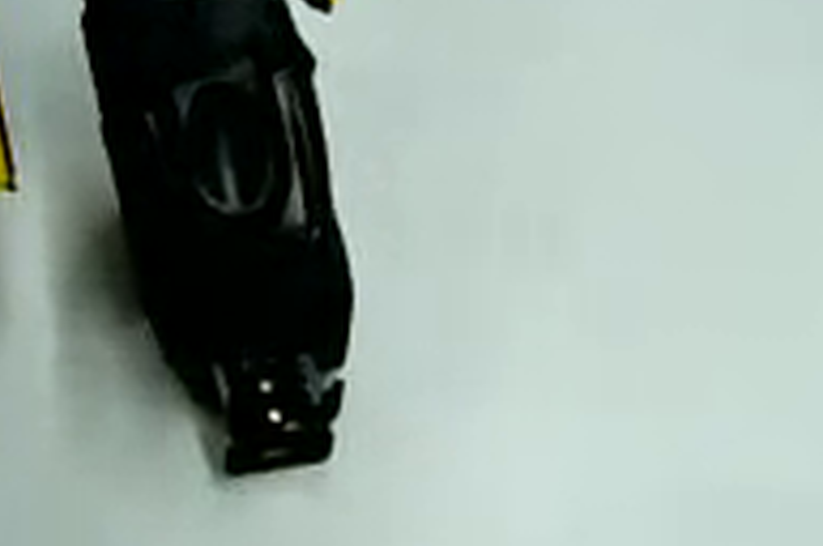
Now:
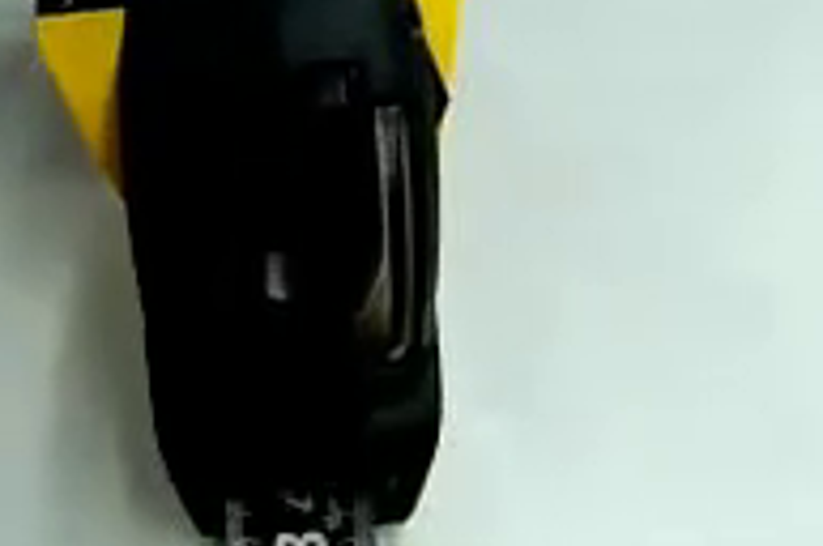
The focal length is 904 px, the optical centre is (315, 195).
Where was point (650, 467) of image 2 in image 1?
[515, 303]
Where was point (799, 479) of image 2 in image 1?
[632, 295]
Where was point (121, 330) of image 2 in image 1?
[94, 285]
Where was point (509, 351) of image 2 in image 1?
[394, 243]
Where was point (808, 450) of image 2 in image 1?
[635, 273]
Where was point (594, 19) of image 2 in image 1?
out of view
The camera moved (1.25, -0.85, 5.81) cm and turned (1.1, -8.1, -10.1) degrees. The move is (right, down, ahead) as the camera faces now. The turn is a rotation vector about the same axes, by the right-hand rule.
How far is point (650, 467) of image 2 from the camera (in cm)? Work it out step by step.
Match in image 1: (515, 303)
Lens distortion: too large to triangulate
Estimated depth ≈ 15.7 cm
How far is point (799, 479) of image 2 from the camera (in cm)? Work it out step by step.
Match in image 1: (632, 295)
Lens distortion: too large to triangulate
Estimated depth ≈ 15.0 cm
